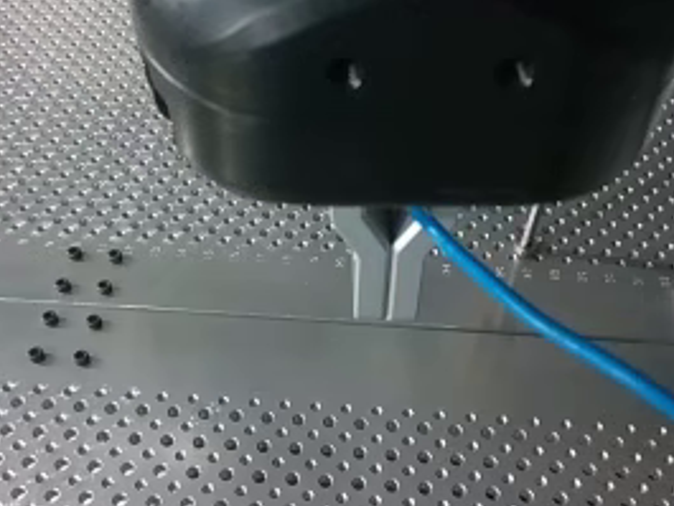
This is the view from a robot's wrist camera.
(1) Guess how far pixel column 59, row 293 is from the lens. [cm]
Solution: Estimated at 55.0cm.
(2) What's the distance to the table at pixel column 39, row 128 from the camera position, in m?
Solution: Roughly 0.669m.
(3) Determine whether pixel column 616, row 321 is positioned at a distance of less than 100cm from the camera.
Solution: yes
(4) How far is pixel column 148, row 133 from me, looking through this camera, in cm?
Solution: 66.8cm.
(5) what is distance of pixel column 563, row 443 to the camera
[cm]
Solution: I'd estimate 48.4cm.
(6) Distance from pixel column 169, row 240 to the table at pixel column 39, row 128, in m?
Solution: Somewhere around 0.181m.
